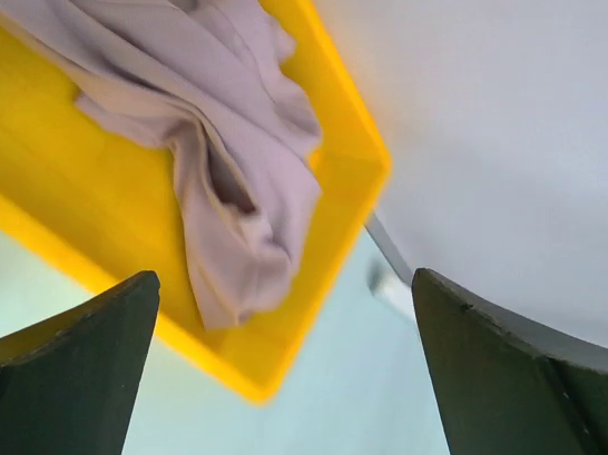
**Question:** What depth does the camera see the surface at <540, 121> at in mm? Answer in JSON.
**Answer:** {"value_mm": 326}

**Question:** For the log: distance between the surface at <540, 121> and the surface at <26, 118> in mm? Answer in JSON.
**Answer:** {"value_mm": 344}

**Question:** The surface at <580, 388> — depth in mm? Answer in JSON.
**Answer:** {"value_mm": 65}

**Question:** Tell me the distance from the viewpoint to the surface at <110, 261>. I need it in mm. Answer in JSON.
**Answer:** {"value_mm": 280}

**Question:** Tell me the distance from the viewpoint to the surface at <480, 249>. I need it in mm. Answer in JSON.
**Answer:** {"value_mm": 492}

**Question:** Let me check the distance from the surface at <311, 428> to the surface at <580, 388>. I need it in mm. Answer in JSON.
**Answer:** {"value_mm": 437}

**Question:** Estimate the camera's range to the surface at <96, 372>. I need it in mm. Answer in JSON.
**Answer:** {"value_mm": 99}

